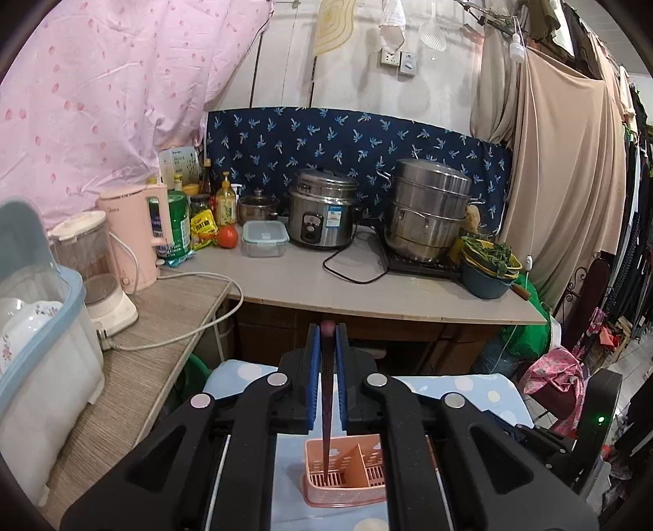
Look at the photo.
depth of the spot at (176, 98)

0.647 metres.

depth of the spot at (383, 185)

1.061 metres.

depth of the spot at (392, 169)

1.015 metres.

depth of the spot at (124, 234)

0.425 metres.

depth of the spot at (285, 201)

1.110 metres.

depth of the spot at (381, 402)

0.069 metres.

